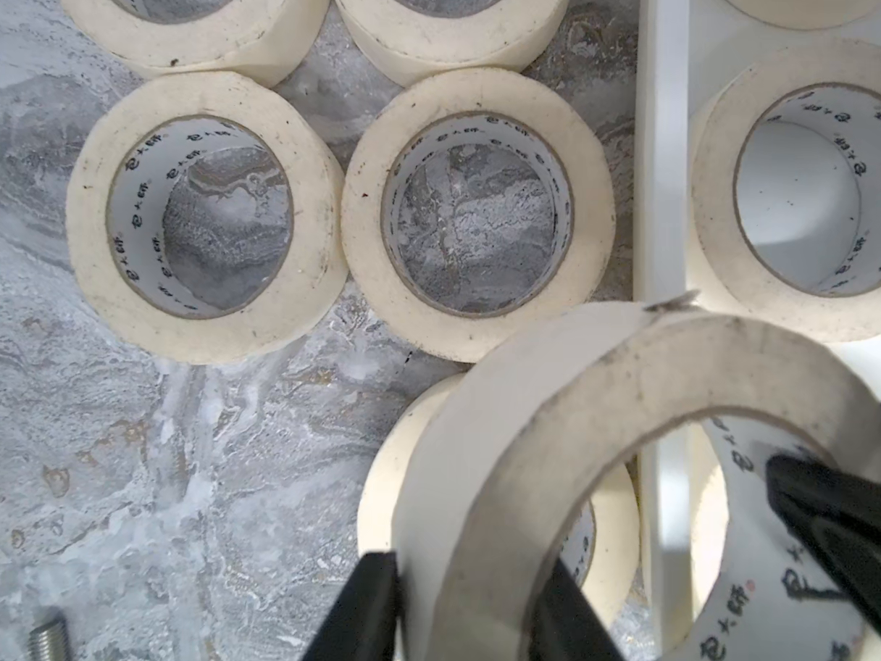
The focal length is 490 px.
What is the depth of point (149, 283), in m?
0.216
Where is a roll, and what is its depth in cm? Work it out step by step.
Position in the image: (192, 114)
Endpoints: (67, 226), (338, 210)
Apparent span = √((338 − 67)² + (226 − 210)²) = 271 px
Real span ≈ 11.5 cm
Distance = focal length × real span / apparent span = 490 × 11.5 / 271 = 20.8 cm
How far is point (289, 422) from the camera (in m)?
0.238
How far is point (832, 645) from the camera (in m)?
0.103
